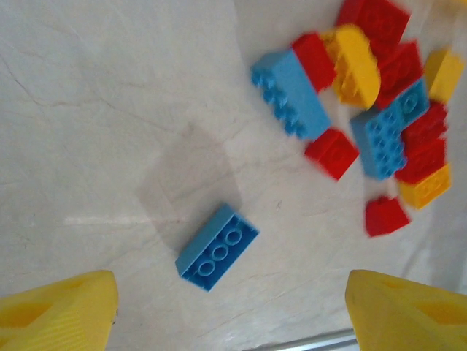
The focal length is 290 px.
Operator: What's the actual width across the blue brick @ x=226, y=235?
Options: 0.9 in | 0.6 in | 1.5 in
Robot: 1.5 in
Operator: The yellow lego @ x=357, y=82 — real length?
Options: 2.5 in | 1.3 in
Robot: 2.5 in
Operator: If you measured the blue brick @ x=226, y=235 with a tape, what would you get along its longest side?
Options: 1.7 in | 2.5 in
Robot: 2.5 in
